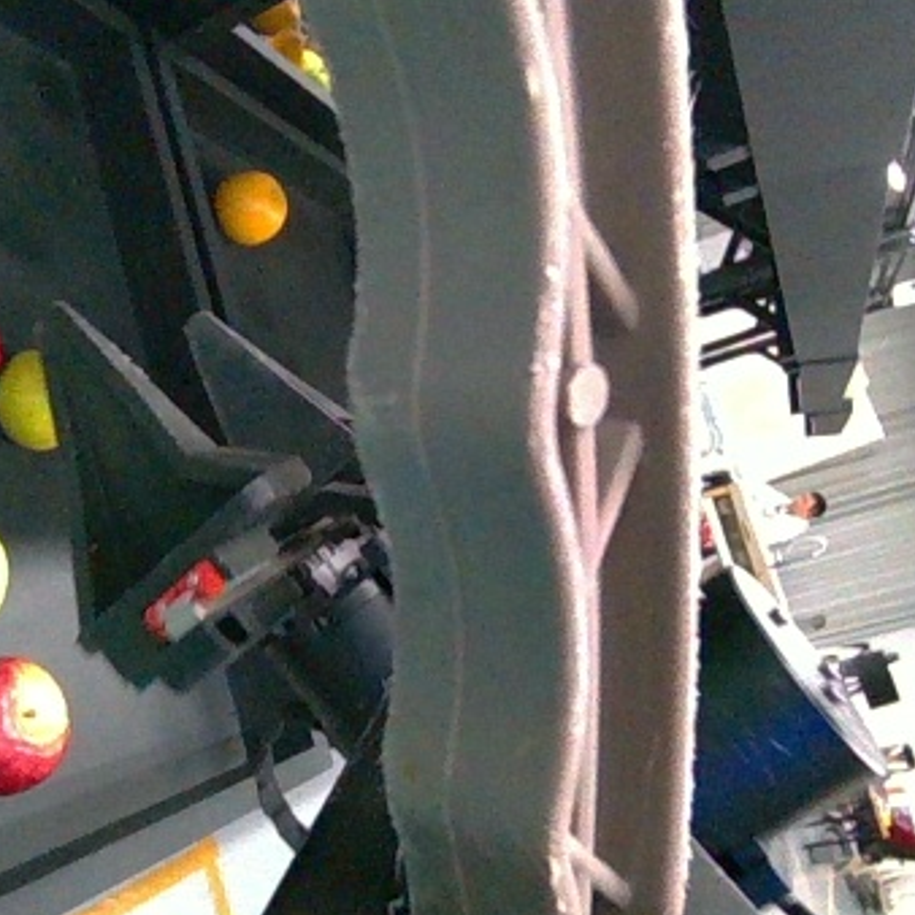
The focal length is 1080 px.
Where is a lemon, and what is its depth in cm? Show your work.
Location: (17, 380)
Endpoints: (13, 359), (30, 446)
Span in pixels = √((30 − 13)² + (446 − 359)²) = 89 px
Physical span ≈ 6.2 cm
Distance from the camera = focal length × physical span ÷ span in pixels = 1080 × 6.2 ÷ 89 = 75.2 cm
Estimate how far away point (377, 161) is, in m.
0.07
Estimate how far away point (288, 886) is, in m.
0.07
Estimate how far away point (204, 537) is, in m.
0.23
